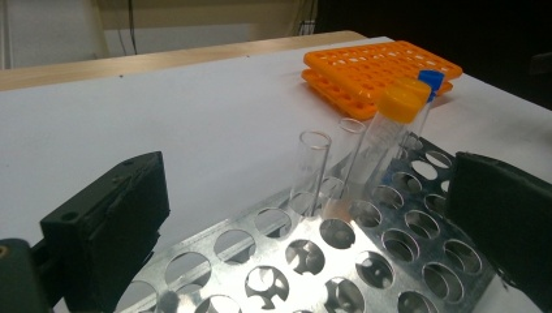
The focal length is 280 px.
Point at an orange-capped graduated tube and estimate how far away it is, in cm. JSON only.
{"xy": [399, 103], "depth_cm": 14.2}
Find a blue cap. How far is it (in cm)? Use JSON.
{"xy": [430, 76], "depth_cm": 18.7}
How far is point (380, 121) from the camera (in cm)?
15.1
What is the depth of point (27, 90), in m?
0.318
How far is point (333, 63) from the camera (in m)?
0.391
